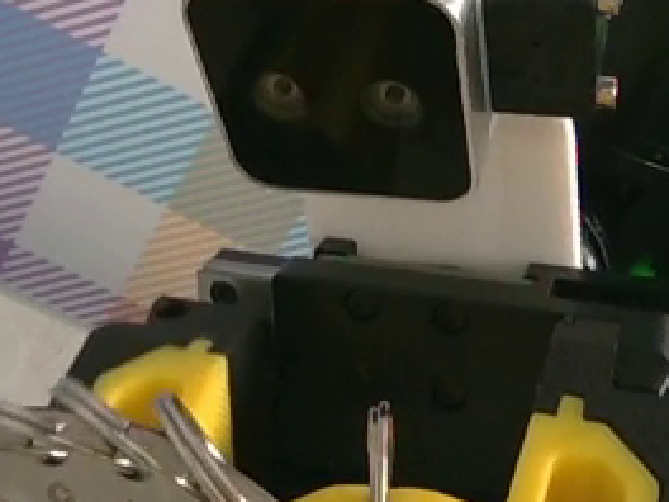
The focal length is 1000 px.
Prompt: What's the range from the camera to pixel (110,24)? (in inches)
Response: The camera is 26.2 inches from pixel (110,24).

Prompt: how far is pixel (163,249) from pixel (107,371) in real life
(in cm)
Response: About 59.7 centimetres, straight-line.

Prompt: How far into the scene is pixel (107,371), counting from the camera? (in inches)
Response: 6.4 inches.

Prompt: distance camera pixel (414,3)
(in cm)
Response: Maybe 13.2 centimetres.

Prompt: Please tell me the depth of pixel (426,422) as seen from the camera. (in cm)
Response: About 17.8 centimetres.

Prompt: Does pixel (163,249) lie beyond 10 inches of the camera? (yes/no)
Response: Yes

